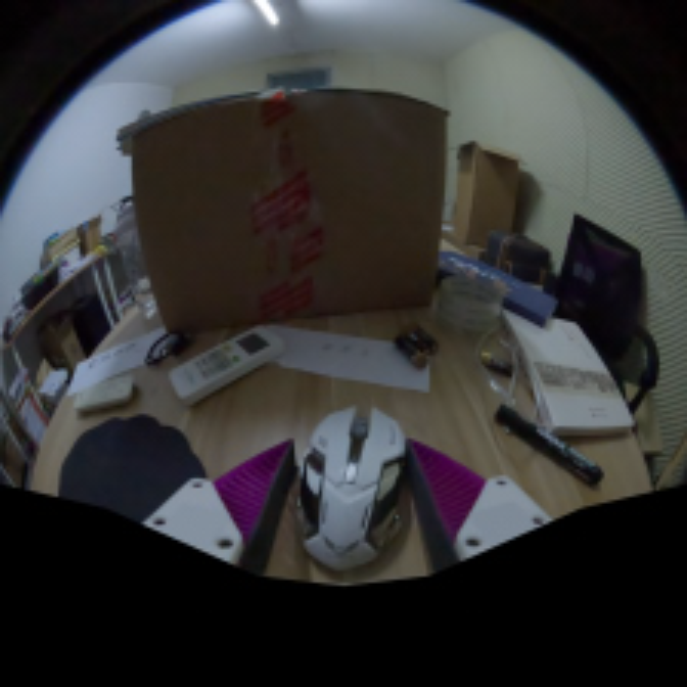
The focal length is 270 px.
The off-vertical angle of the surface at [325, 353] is 89 deg.
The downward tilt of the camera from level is 36 deg.
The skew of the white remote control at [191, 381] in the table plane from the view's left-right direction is 44 deg.
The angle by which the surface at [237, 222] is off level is 90 deg.
